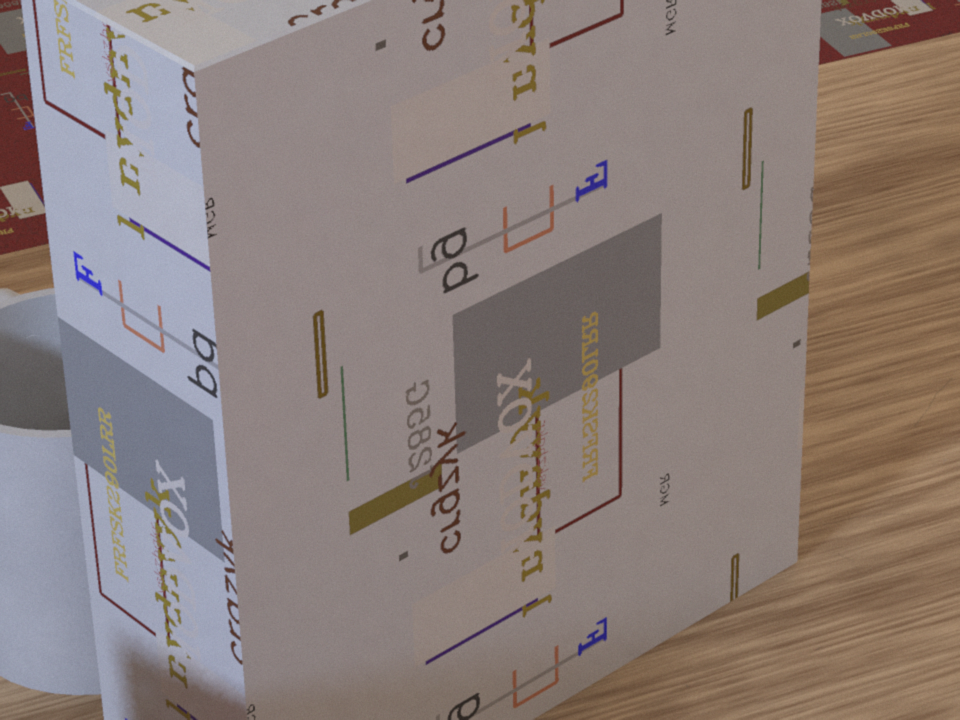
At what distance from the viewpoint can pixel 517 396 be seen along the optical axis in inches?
26.97

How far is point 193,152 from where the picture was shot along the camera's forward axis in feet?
1.941

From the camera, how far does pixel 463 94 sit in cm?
63.3

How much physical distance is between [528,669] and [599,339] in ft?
0.285

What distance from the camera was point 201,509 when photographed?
2.118 ft

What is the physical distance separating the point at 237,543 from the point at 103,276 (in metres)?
0.063

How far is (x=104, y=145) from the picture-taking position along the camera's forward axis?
61.7cm

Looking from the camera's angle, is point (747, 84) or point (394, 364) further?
point (747, 84)

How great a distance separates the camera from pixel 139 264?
2.051ft

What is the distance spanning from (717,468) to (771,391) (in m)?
0.023

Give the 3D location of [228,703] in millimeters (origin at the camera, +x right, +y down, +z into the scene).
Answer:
(-56, 76, 671)

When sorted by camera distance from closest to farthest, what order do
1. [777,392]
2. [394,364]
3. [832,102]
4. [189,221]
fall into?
[189,221] → [394,364] → [777,392] → [832,102]

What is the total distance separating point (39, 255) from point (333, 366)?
31.1 cm

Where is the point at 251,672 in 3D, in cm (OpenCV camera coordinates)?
(-5.0, 6.8, 66.1)

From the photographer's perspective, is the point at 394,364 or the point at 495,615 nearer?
the point at 394,364

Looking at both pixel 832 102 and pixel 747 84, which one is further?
pixel 832 102

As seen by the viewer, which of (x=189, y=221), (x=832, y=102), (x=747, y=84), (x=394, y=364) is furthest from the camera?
(x=832, y=102)

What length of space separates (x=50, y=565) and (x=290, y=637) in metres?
0.091

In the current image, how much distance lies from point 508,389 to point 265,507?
0.069 meters

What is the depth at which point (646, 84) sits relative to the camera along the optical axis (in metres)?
0.672

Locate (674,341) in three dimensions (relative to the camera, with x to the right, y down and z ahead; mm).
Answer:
(46, -4, 716)

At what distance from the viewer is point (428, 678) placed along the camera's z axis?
704 mm

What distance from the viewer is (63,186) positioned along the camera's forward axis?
2.091 ft
